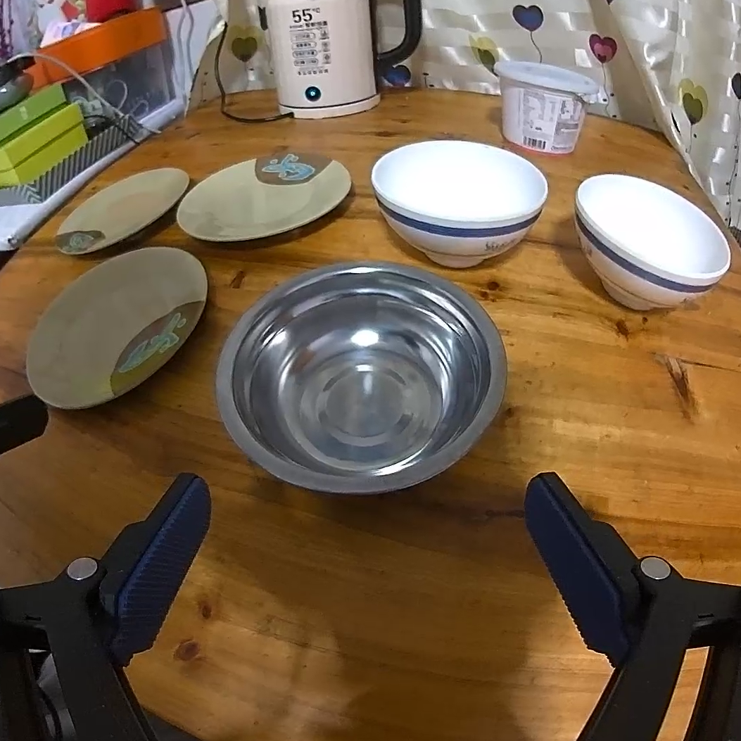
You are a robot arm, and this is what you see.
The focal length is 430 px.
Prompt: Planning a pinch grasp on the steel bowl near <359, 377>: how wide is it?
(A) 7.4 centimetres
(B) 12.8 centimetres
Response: B

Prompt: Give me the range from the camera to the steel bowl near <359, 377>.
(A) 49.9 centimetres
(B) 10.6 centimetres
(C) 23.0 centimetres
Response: C

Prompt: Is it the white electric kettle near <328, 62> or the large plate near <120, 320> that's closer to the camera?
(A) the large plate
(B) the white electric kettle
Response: A

